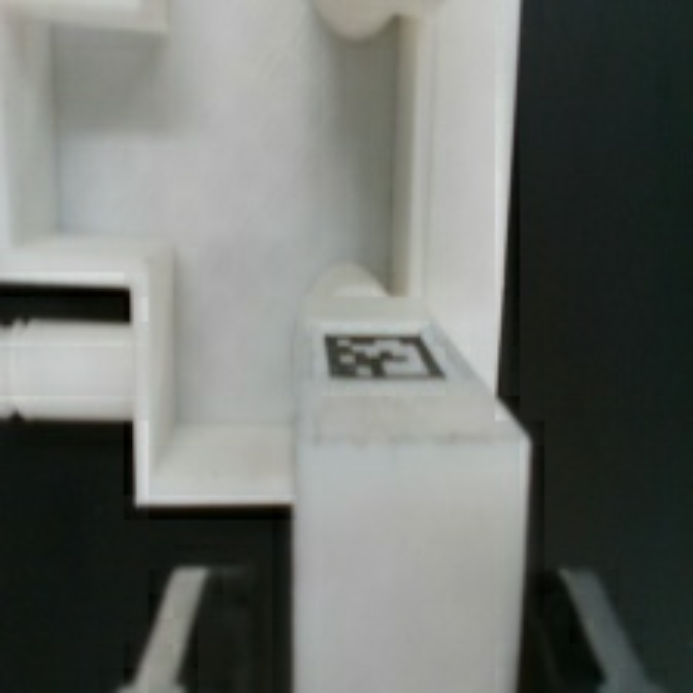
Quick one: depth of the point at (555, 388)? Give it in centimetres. Roughly 16.1 cm from the viewpoint.
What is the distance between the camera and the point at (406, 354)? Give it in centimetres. Depth: 7.9 cm.
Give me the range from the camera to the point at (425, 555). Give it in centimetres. It's 6.5 cm away.
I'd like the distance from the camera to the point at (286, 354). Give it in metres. Roughly 0.148 m from the viewpoint.
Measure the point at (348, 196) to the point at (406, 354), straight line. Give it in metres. That's roughly 0.071 m.
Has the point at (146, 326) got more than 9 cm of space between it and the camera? yep
